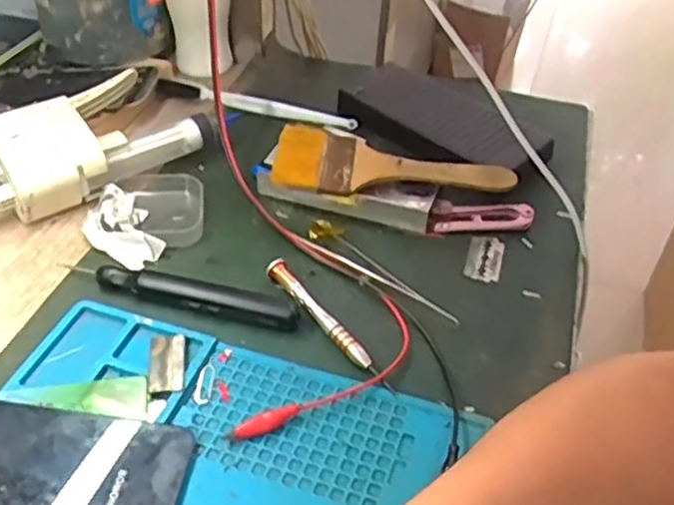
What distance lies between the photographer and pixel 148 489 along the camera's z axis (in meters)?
0.33

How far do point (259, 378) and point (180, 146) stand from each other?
21.1cm

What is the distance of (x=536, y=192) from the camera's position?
0.47m

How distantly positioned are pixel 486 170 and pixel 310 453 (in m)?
0.24

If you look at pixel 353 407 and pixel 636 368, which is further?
pixel 353 407

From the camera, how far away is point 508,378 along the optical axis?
39.4 centimetres

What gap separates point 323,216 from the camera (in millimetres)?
494

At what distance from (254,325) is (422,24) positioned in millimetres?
1968

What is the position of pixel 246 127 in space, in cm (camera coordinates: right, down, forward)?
(-7.5, -10.3, 58.3)

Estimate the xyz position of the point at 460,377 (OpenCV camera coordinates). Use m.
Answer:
(0.070, 0.070, 0.396)

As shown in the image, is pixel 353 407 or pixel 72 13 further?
pixel 72 13

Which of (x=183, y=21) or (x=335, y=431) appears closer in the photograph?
(x=335, y=431)

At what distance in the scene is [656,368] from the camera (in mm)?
321

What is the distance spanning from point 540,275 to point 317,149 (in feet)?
0.57

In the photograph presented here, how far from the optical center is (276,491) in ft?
1.10

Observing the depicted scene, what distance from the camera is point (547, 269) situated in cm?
45.2

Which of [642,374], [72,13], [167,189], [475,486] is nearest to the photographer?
[475,486]

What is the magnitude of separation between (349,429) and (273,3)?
0.43 metres

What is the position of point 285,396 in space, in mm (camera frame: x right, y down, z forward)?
(-28, 77, 376)

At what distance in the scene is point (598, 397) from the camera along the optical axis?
1.000 feet

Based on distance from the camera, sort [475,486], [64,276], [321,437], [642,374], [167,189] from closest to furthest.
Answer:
[475,486] → [642,374] → [321,437] → [64,276] → [167,189]

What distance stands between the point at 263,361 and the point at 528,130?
0.29m

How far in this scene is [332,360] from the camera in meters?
0.40
